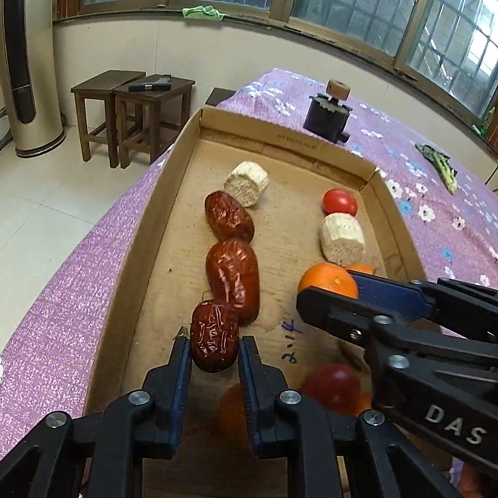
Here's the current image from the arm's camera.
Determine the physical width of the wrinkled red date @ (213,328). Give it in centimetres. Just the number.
2.1
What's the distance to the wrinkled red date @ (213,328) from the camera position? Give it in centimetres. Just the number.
11.4
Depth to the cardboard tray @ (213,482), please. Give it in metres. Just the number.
0.107
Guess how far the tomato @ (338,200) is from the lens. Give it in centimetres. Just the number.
21.6
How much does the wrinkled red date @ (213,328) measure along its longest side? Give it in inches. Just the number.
1.2
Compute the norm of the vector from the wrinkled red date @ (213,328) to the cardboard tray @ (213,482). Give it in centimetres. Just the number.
7.9
